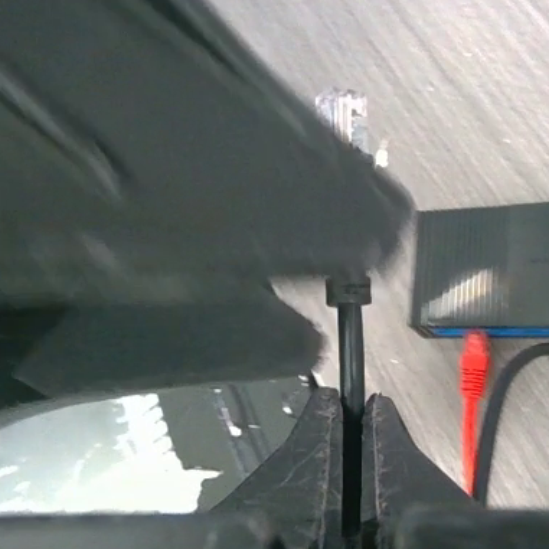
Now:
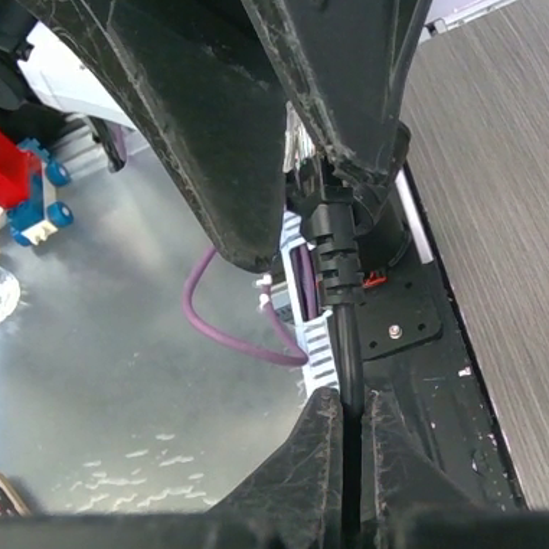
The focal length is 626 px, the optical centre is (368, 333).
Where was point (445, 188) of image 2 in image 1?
hidden
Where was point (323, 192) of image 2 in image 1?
moved
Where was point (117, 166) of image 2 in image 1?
out of view
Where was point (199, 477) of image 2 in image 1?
[25, 486]
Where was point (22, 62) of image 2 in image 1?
out of view
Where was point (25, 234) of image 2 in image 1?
out of view
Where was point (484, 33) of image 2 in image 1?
out of view
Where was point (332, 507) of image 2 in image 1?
on the gripper
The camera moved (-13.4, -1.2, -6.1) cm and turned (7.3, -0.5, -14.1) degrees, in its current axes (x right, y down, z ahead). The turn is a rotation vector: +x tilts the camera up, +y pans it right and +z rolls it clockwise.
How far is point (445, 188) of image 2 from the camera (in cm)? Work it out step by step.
Same point in image 1: hidden, so can't triangulate
Depth ~ 54.0 cm
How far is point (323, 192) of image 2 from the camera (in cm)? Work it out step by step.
Same point in image 1: it moved, so can't triangulate
Depth ~ 12.6 cm
